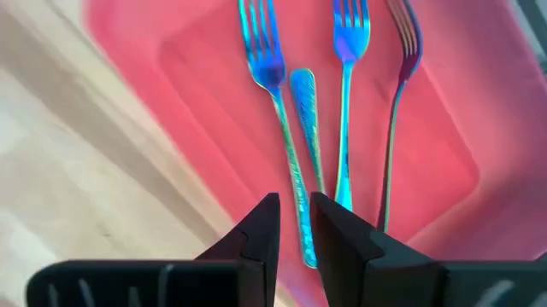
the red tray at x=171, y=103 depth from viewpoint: 19.1 centimeters
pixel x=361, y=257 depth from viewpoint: 5.9 centimeters
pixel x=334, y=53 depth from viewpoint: 20.2 centimeters
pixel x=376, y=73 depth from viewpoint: 20.8 centimeters
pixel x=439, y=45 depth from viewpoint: 20.8 centimeters
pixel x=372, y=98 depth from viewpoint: 21.0 centimeters
